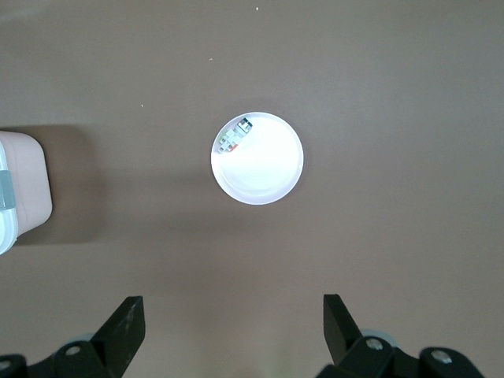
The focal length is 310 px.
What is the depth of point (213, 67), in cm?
59.9
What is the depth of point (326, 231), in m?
0.647
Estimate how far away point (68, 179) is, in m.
0.648
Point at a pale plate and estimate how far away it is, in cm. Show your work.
Position in the image: (260, 174)
Edges: (210, 158), (303, 158)
Apparent size = 303 - 210 = 93 px
True size ≈ 18.7 cm
Depth = focal length × true size / apparent size = 310 × 18.7 / 93 = 62.3 cm
